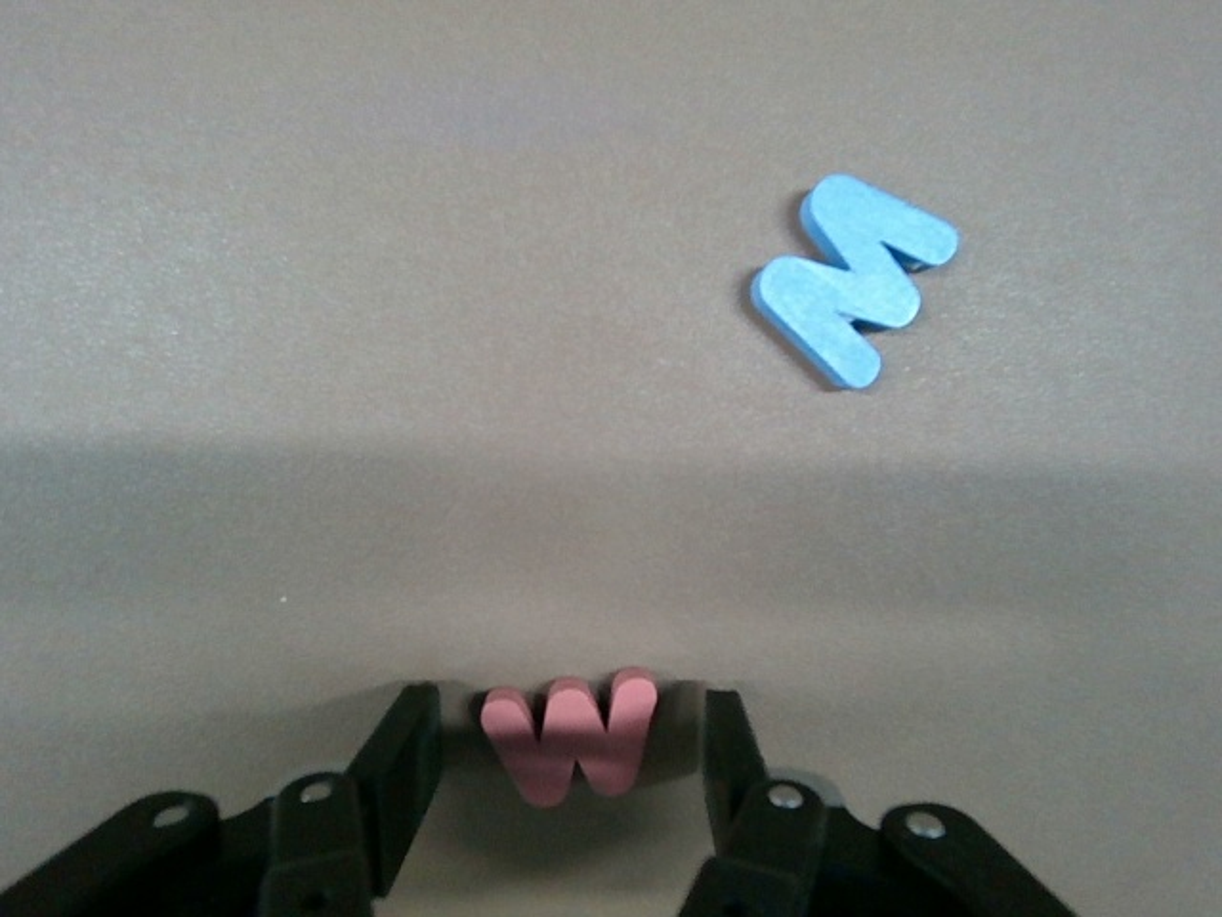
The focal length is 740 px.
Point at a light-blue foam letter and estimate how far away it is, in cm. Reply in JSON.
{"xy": [875, 237], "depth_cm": 14.8}
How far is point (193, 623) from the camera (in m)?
0.150
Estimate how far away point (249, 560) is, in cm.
15.0
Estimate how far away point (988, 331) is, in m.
0.160
